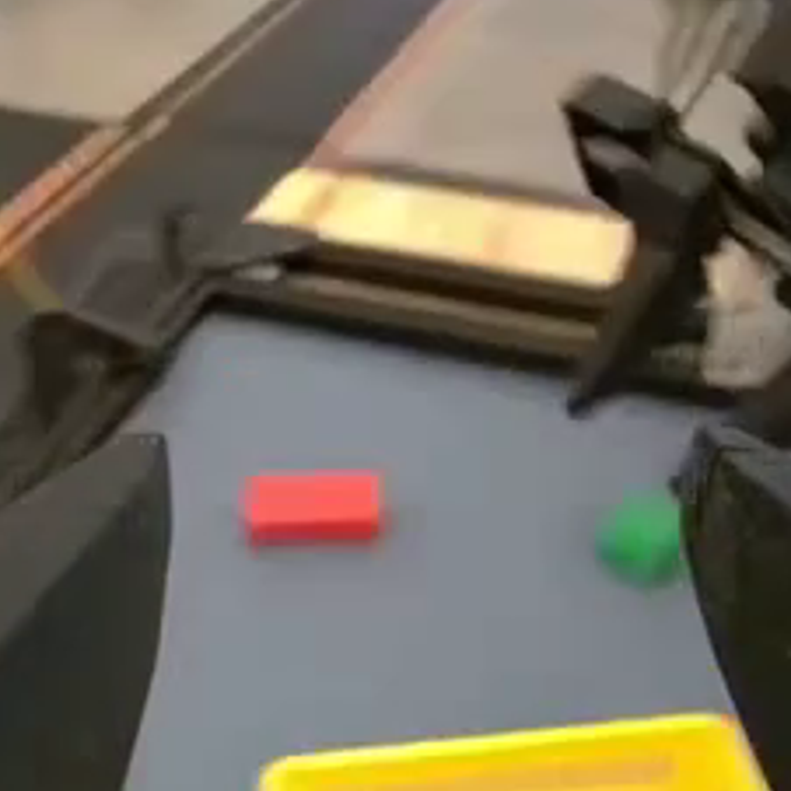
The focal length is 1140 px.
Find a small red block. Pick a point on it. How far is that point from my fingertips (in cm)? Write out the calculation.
Where the fingertips would meet: at (428, 502), depth ≈ 11.0 cm
Small red block: at (302, 505), depth ≈ 51.8 cm
Ahead = object depth − fingertip depth = 51.8 − 11.0 = 40.8 cm
Right of the fingertips ≈ -2.0 cm
Down from the fingertips ≈ 7.3 cm
Total distance = √(ahead² + right² + down²) = √(40.8² + (-2.0)² + 7.3²) = 41.5 cm
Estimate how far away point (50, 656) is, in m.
0.07
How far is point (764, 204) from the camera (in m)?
0.35
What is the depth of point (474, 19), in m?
3.36
